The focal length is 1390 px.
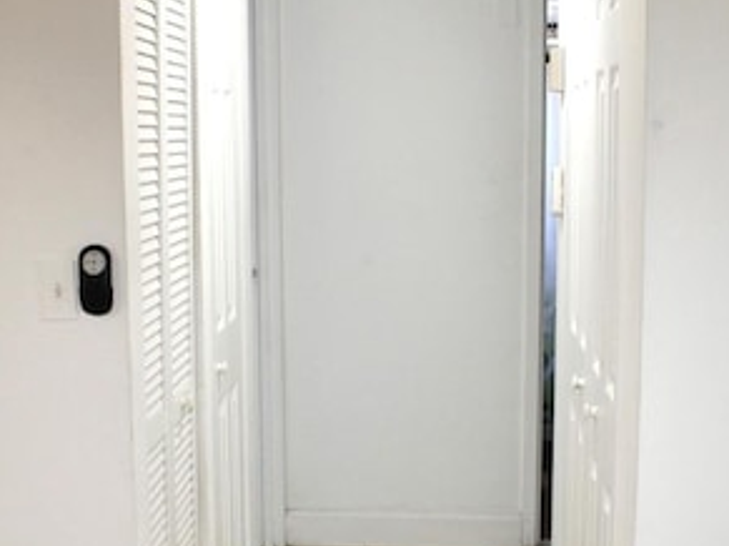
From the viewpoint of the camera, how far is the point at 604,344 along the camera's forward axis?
2.67 meters

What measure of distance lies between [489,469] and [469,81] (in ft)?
4.30

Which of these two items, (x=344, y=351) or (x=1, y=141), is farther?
(x=344, y=351)

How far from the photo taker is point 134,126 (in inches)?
102

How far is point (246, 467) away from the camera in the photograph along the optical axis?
3.86m

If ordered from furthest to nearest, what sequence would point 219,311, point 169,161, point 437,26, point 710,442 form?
1. point 437,26
2. point 219,311
3. point 169,161
4. point 710,442

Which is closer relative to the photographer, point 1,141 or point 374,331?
point 1,141

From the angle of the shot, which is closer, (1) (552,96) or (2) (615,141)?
(2) (615,141)

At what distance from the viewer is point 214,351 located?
338 centimetres

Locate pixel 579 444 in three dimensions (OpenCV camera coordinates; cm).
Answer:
(49, 39, 315)

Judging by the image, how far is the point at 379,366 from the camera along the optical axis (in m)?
4.73

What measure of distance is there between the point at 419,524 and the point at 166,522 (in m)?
1.99

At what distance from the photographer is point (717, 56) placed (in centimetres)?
217

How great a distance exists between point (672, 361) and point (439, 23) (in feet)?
8.34

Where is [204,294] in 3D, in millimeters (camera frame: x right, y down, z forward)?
(-373, 50, 3239)

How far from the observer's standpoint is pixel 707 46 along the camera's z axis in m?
2.17

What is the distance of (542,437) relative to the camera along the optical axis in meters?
4.76

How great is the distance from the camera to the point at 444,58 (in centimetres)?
459

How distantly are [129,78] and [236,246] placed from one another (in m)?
1.24

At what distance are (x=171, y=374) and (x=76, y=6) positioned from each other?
84 cm

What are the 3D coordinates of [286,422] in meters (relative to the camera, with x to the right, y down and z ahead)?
(-0.27, 0.52, 4.79)

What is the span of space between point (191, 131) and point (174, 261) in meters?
0.34

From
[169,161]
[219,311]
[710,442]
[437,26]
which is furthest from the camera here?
[437,26]
